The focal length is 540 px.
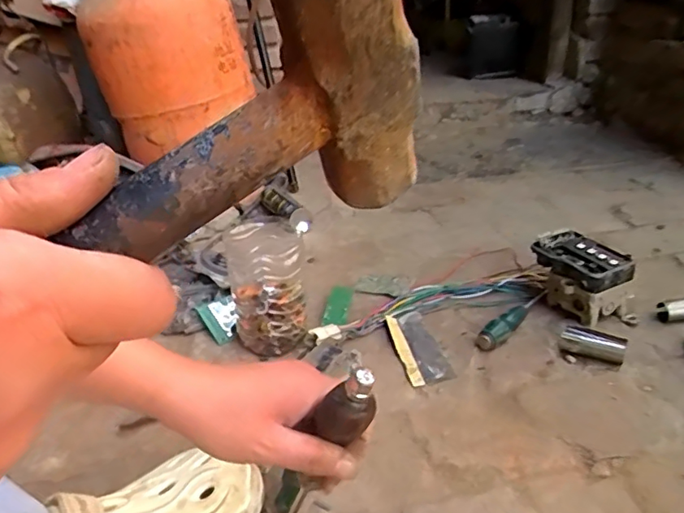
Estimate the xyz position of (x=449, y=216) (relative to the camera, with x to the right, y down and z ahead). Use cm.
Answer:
(22.8, -8.5, 113.5)

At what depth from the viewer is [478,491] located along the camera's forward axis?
52.0cm

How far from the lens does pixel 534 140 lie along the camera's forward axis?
141.8 centimetres

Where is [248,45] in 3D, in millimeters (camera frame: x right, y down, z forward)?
(-224, -509, 1289)

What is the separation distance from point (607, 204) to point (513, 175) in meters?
0.242

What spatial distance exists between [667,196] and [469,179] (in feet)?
1.337

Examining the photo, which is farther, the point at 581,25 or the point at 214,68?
the point at 581,25

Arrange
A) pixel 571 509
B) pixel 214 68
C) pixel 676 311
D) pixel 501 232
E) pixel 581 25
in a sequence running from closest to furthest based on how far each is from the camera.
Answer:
pixel 571 509
pixel 676 311
pixel 501 232
pixel 214 68
pixel 581 25

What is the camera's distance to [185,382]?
1.054 ft

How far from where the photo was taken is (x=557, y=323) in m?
0.730

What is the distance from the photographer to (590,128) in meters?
1.425

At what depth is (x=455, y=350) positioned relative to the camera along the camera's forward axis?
70.3 cm

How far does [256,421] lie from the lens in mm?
313

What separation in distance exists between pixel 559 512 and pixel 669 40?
102.8cm

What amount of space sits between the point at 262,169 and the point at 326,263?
0.814 m

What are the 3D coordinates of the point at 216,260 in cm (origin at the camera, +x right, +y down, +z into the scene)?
(-20.3, 0.7, 86.6)

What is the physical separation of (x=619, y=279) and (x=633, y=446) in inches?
9.07

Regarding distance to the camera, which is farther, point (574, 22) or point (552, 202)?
point (574, 22)

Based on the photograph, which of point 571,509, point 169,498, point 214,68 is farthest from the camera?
point 214,68

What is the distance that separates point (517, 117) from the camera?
4.849 feet

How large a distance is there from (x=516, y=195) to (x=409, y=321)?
1.687 ft

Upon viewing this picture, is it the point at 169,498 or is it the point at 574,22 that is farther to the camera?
the point at 574,22

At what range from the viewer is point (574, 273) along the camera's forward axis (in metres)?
0.707
